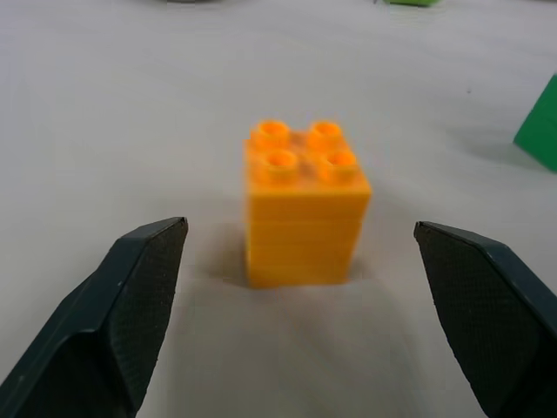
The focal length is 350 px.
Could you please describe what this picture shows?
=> An orange toy building block with four studs on top stands on a pale surface between two dark gripper fingers, with parts of green objects at the right and top edges.
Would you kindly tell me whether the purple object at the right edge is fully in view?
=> The object at the right edge is actually green rather than purple, and it is only partly in view.
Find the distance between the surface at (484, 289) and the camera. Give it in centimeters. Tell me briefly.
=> In camera coordinates, the surface at (484, 289) has a depth of 7.0 centimetres.
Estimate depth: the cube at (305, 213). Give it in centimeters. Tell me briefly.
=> The camera is separated from the cube at (305, 213) by 9.4 centimetres.
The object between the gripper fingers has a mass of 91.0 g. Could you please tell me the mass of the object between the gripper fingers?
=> The object between the gripper fingers has a mass of 91.0 g.
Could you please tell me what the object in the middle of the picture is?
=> An orange toy building block
